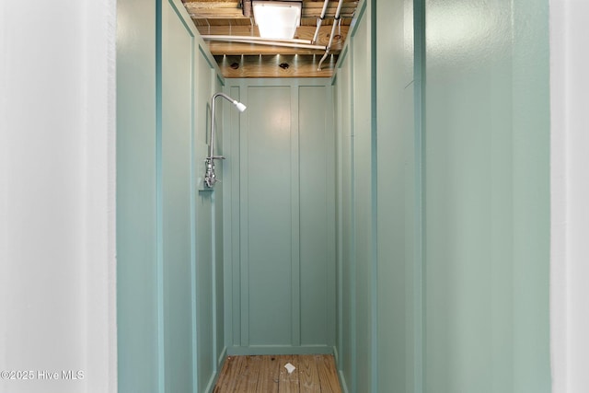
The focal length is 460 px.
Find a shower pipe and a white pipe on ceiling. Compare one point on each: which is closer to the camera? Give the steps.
Shower pipe: pixel (212, 156), depth ≈ 302.9 cm
White pipe on ceiling: pixel (266, 41), depth ≈ 337.3 cm
Compare the depths: 302.9 < 337.3
Closer to the camera: shower pipe
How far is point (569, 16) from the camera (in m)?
1.001
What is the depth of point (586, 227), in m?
0.997
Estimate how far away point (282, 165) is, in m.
3.709
